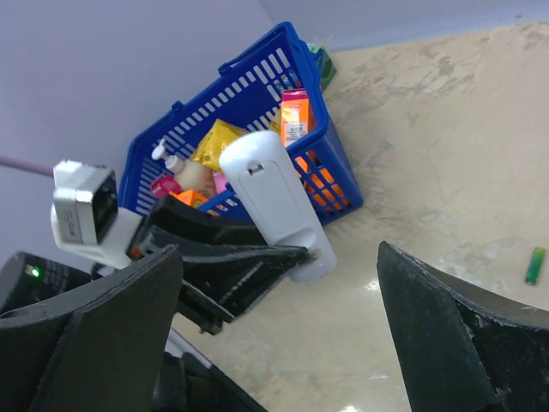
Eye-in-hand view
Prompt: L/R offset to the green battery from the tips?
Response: 0.276 m to the right

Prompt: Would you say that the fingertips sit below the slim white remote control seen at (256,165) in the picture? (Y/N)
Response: Y

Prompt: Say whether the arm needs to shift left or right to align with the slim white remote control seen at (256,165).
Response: left

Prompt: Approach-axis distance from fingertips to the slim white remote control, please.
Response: 0.082 m

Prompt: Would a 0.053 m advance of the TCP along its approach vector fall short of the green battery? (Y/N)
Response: Y

